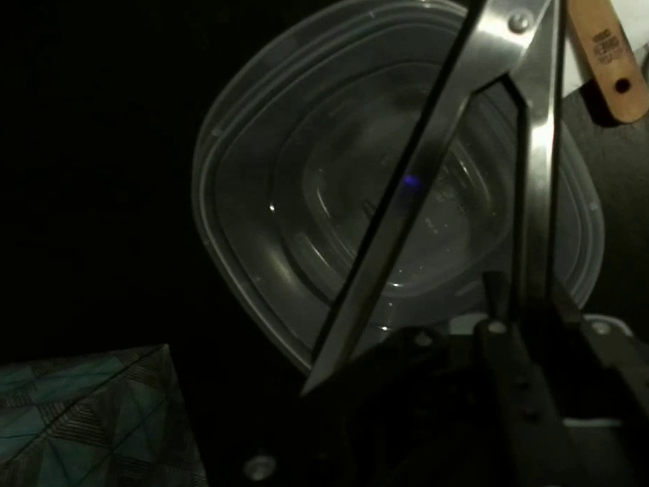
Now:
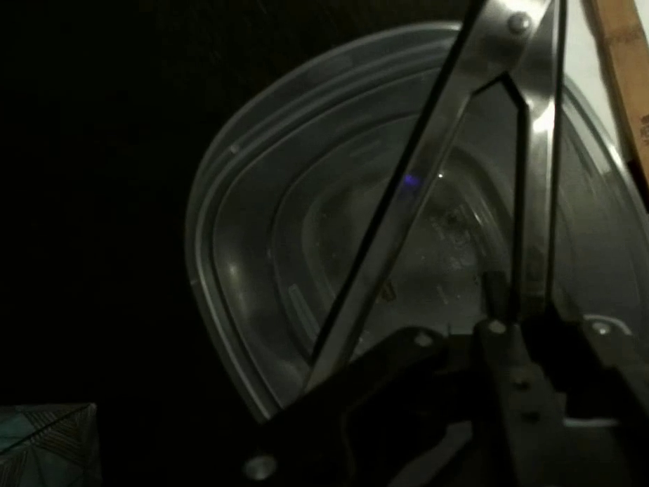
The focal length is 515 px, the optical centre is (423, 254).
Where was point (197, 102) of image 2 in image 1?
[197, 85]
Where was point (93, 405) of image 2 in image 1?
[166, 345]
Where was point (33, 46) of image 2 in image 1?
[59, 59]
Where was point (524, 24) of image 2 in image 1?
moved
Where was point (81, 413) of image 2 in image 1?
[158, 352]
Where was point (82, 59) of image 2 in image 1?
[99, 63]
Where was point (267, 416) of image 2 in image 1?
[280, 338]
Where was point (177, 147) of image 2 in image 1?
[188, 127]
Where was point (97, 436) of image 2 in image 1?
[174, 368]
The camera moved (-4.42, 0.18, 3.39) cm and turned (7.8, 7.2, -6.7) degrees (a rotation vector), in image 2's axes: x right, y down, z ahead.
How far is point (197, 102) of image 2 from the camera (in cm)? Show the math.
Same point in image 1: (197, 85)
Lens distortion: small
Corrected for the turn = (197, 85) rotated by (-7.8, -7.2, 6.7) degrees = (144, 123)
Shift in x = 144 - 197 = -53 px
Pixels from centre = 144 - 423 = -279 px
Depth = (focal length · move right - pixels from centre · move ahead) / shift = (515 · (-4.42) - (-279) · 3.39) / (-53) = (-2276.3 - (-945.81)) / (-53) = -1330.49 / (-53) = 25.1 cm
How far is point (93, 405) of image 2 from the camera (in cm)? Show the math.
Same point in image 1: (166, 345)
Lens distortion: small
Corrected for the turn = (166, 345) rotated by (-7.8, -7.2, 6.7) degrees = (55, 391)
Shift in x = 55 - 93 = -38 px
Pixels from centre = 55 - 423 = -368 px
Depth = (focal length · move right - pixels from centre · move ahead) / shift = (515 · (-4.42) - (-368) · 3.39) / (-38) = (-2276.3 - (-1247.52)) / (-38) = -1028.78 / (-38) = 27.1 cm
